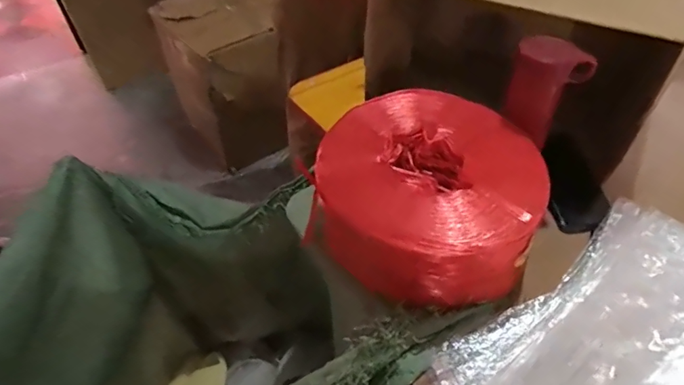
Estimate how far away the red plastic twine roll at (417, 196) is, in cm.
59.9
